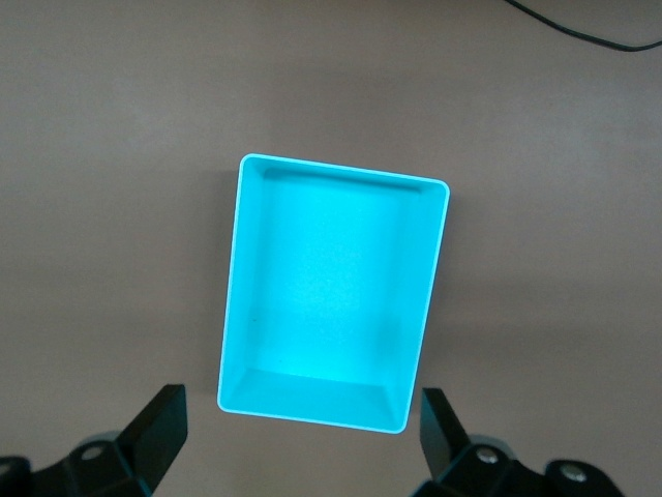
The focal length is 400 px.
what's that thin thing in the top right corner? It looks like a dark cable.
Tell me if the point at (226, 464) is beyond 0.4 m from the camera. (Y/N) Y
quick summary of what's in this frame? An empty bright blue rectangular bin sits on a plain grey-brown surface, with two black gripper fingers at the bottom and a dark cable at the top right.
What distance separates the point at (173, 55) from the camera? 0.52 m
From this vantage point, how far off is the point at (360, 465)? 0.60 m
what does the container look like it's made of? Probably plastic
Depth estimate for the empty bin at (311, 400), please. 0.53 m
